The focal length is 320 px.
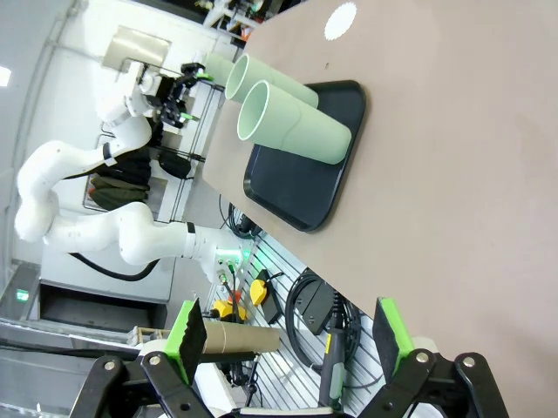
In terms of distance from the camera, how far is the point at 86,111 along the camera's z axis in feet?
11.29

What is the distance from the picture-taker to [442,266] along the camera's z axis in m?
0.31

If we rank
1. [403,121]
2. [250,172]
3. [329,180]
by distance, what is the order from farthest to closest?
[250,172]
[329,180]
[403,121]

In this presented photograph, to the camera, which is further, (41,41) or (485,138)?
(41,41)

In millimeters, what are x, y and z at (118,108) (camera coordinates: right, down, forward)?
(-389, -263, 658)

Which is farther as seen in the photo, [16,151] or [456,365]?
[16,151]

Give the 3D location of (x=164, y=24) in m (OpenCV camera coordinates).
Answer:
(-1.573, -2.617, 3.523)

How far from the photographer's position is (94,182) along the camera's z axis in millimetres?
3553

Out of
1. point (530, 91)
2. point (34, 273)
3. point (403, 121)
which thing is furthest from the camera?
point (34, 273)

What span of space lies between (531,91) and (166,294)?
16.246 ft

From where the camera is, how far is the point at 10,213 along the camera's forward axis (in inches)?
128.04

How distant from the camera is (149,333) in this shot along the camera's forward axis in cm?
341.4

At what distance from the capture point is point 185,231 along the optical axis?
3.070 ft

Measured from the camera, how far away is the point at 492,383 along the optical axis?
70 millimetres

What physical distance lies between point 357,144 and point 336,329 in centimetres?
33.6

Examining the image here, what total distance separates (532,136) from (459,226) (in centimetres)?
12.6

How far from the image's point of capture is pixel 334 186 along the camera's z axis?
1.579 ft

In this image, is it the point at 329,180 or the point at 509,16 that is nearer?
the point at 509,16

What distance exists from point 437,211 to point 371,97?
0.713ft

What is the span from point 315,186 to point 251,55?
659mm

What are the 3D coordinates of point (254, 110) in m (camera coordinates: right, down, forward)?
(-0.038, -0.156, 0.440)

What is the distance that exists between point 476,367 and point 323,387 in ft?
1.79

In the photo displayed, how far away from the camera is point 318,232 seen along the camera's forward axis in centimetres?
49.8
